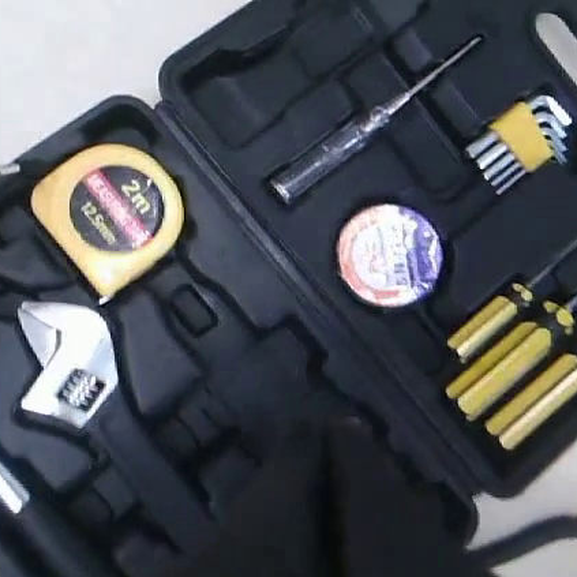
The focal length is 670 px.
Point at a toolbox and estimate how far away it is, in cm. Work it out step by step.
Position in the image: (244, 340)
Edge pixels: (186, 47), (481, 491)
Size in pixels = sqrt((481 - 186)^2 + (491 - 47)^2) = 533 px
Physical size ≈ 25.7 cm
Distance = focal length * physical size / size in pixels = 670 * 25.7 / 533 = 32.3 cm
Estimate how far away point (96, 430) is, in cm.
29.9
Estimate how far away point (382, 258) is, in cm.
32.7
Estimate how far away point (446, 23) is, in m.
0.351
